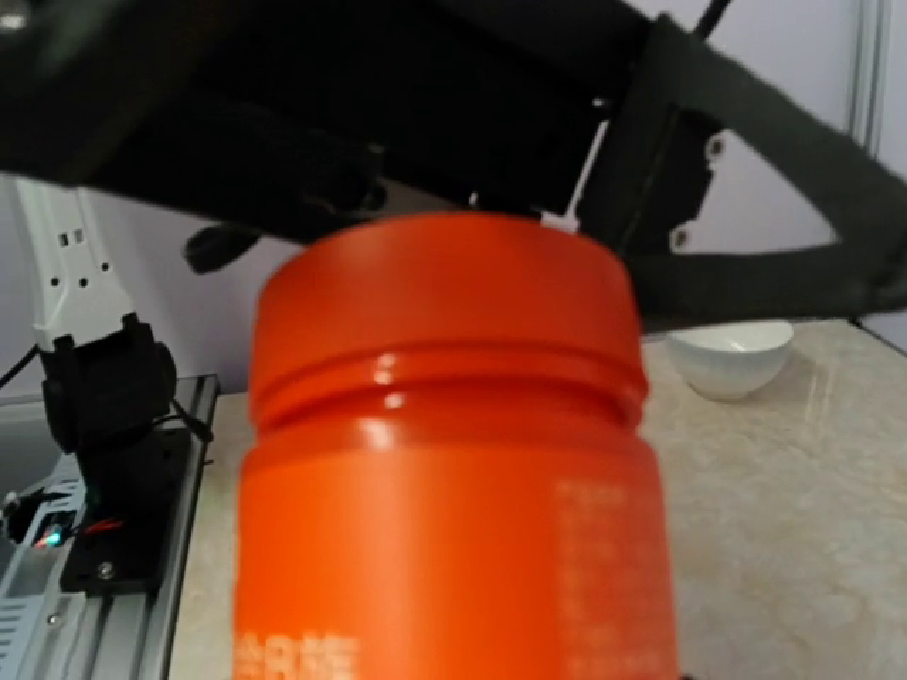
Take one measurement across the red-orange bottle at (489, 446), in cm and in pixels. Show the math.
True size ≈ 4.5 cm
Edges: (255, 446), (646, 446)
Size in the image = 646 - 255 = 391 px
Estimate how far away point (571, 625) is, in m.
0.064
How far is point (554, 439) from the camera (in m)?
0.071
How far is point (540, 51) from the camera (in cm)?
12.9
